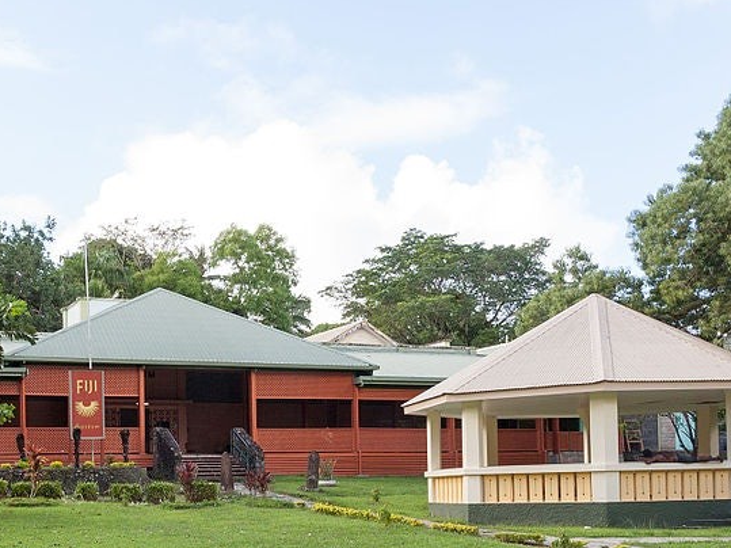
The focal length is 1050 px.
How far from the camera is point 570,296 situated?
99.3ft

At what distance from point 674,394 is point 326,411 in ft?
50.9

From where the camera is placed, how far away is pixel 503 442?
34339 millimetres

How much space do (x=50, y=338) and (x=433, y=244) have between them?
32066 mm

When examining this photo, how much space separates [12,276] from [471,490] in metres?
27.8

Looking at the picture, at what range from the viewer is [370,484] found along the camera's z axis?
28.0 m

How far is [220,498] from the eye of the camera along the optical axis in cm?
2238

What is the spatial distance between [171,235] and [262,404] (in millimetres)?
24214

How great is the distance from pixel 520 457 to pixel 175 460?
1251 centimetres

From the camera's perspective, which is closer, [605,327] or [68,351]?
[605,327]

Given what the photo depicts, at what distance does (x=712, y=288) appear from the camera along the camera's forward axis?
86.9 feet

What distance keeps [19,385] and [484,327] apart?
33.4 m

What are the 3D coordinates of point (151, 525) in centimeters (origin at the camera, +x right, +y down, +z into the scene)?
(-361, 424, 1718)

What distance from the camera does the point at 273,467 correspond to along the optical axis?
30.1 m

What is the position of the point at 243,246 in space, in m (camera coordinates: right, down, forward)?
(-6.04, -1.33, 51.46)

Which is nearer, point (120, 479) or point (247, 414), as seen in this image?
point (120, 479)

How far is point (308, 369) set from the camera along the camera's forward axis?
31224mm

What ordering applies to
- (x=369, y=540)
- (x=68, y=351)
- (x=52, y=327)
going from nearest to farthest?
(x=369, y=540) < (x=68, y=351) < (x=52, y=327)

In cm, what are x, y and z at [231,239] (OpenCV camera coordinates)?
(-665, -166, 5159)

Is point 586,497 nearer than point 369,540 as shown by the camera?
No

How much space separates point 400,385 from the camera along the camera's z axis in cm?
3339

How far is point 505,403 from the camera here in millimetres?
21348

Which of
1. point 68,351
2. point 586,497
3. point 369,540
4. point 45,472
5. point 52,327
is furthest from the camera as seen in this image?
point 52,327
